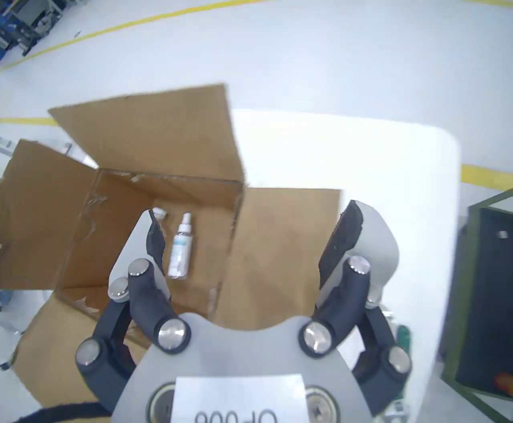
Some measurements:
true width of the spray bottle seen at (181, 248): 0.04 m
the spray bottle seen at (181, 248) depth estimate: 0.41 m
